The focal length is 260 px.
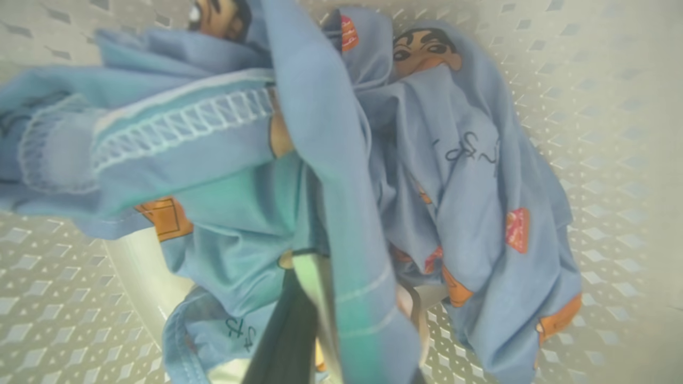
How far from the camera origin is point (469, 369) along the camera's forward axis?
0.502ft

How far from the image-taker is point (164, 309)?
6.88 inches

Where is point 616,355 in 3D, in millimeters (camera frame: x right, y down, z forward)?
(140, 86, 120)

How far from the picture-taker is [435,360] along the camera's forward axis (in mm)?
168

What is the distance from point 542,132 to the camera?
0.470 feet

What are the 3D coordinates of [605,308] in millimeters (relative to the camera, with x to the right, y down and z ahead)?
(142, 66, 130)

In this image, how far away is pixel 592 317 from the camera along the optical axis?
134 mm

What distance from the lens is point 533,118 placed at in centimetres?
14.3

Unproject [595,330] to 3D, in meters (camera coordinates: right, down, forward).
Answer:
(0.137, 0.078, 0.131)

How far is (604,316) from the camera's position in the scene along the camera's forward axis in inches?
5.09

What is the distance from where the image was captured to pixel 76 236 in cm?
12.9

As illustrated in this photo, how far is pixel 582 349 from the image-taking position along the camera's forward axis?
132 millimetres
